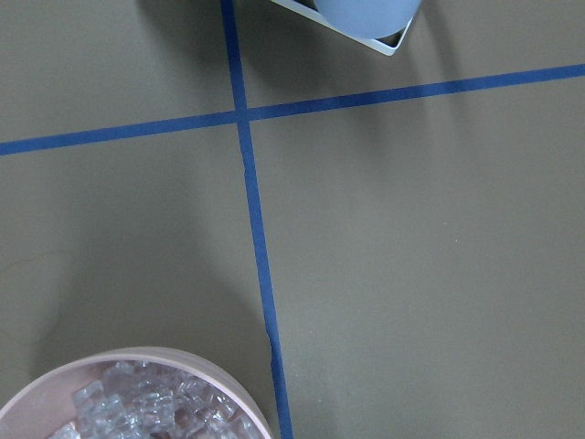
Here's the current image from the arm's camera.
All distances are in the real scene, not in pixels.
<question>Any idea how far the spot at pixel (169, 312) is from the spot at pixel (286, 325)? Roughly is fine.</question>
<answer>Approx. 97 millimeters.</answer>
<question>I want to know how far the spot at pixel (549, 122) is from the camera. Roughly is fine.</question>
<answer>Approx. 351 millimeters.</answer>
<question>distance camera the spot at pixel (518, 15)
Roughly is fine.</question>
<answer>Approx. 347 millimeters.</answer>
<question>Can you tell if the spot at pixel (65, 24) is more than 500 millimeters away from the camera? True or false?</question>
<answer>False.</answer>
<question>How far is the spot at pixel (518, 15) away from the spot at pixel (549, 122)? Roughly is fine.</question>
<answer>Approx. 92 millimeters.</answer>
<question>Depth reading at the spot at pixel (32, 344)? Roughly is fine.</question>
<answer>Approx. 348 millimeters.</answer>
